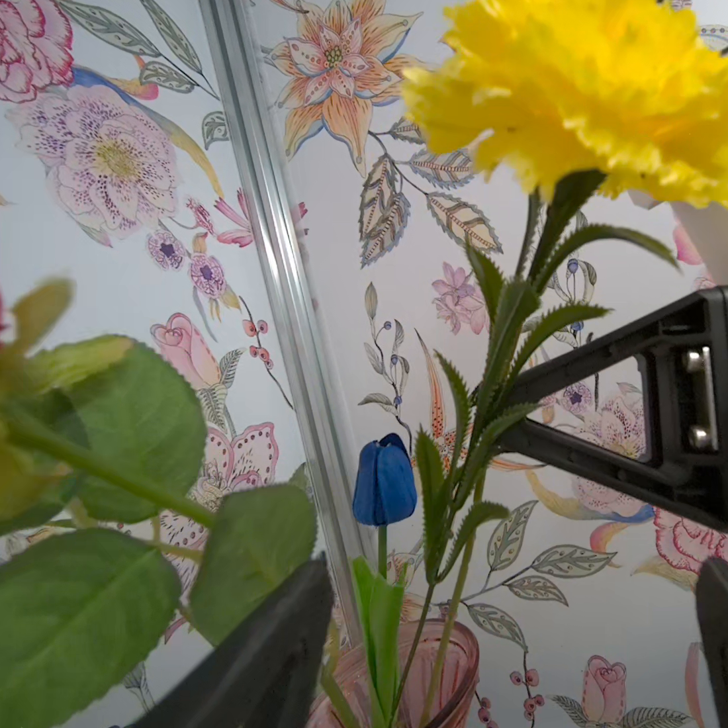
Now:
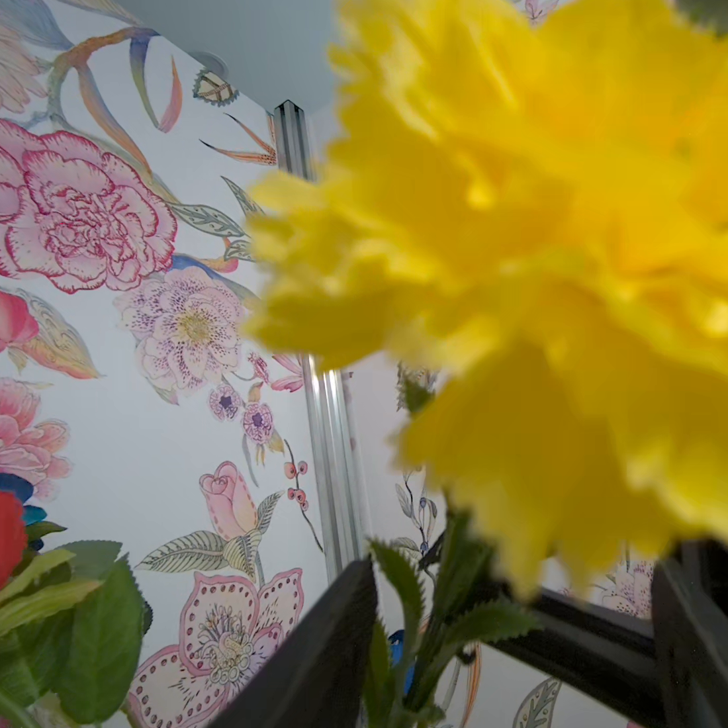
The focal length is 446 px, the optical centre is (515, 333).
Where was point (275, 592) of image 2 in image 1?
[248, 443]
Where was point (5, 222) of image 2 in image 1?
out of view
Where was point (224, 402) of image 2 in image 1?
[165, 249]
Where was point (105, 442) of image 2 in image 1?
[30, 279]
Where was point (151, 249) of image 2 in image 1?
[42, 54]
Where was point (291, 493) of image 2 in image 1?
[253, 350]
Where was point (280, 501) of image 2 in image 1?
[243, 358]
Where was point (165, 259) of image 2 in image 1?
[64, 70]
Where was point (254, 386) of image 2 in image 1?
[198, 235]
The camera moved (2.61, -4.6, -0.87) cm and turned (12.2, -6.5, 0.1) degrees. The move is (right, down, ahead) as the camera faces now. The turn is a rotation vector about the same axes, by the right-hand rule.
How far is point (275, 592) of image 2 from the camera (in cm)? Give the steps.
In image 1: (248, 443)
Lens distortion: small, but non-square pixels can throw off triangulation
Depth ≈ 45.1 cm
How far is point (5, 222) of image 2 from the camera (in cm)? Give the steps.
In image 1: out of view, so can't triangulate
Depth ≈ 34.2 cm
